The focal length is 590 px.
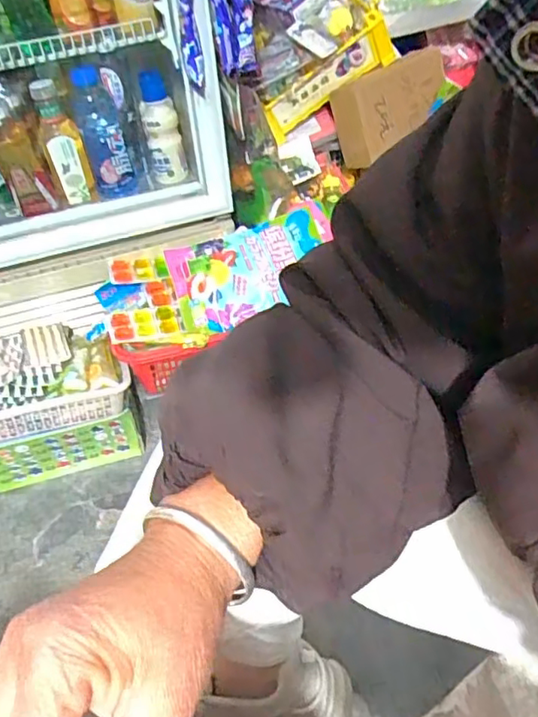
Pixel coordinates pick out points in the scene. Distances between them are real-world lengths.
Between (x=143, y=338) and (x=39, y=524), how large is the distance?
1.061 ft

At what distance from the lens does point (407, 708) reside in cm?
69.9

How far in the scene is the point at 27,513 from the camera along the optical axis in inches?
35.49

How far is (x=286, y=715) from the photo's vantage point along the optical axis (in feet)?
2.249

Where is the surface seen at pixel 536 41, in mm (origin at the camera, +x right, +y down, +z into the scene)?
(63, -74, 139)

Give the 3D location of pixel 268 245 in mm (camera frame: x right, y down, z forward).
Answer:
(-1, -177, 918)

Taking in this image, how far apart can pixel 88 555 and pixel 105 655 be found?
28.15 inches

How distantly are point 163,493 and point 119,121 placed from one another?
822mm

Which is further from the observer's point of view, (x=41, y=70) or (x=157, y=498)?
(x=41, y=70)

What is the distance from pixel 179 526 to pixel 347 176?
3.162 feet

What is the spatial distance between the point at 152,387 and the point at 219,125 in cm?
42.3

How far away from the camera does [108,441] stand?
93.1 centimetres

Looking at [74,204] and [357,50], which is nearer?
[74,204]

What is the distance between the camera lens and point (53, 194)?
0.929 metres

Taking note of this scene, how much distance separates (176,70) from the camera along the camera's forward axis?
2.974ft

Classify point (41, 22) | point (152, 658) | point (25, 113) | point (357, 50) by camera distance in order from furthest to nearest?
point (357, 50) → point (25, 113) → point (41, 22) → point (152, 658)

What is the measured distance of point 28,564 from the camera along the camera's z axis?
0.836m

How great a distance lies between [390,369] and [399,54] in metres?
1.074

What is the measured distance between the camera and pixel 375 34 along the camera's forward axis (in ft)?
3.499

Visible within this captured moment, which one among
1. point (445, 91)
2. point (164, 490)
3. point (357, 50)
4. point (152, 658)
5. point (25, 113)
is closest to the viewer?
point (152, 658)

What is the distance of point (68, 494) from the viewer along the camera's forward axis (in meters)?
0.921

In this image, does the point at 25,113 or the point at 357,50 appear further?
the point at 357,50

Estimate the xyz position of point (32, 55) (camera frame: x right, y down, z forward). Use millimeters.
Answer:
(-332, -427, 800)
